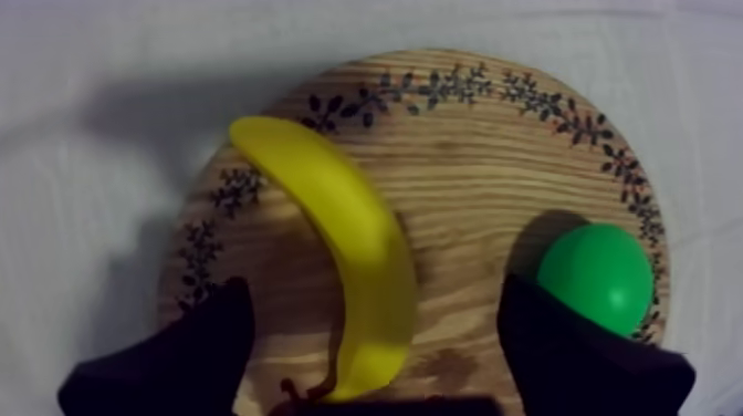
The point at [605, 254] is 2.0 inches above the table.
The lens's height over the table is 8.7 inches.
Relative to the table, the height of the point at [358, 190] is 1.7 inches.
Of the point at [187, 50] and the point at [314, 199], the point at [314, 199] is higher.
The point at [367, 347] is 1.3 inches above the table.
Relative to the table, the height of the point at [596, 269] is 2.1 inches.
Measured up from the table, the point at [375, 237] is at 1.6 inches.
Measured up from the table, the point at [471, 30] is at 0.0 inches.
